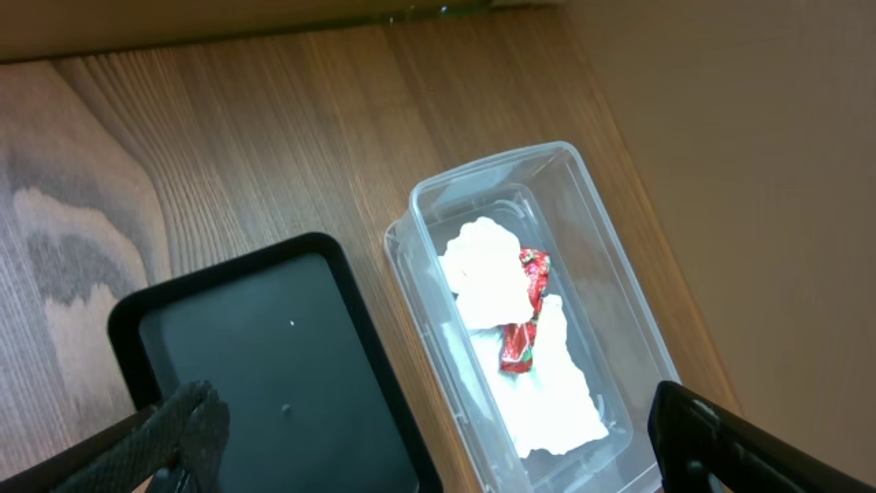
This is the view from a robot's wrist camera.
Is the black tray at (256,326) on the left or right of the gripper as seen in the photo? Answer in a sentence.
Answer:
To reach the black tray, the hand has to go left.
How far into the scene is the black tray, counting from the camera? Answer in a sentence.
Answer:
In camera coordinates, the black tray has a depth of 39.5 cm.
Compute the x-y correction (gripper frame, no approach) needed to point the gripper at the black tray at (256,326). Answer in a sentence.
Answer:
It's 16.2 cm left and 16.5 cm down in the gripper's frame.
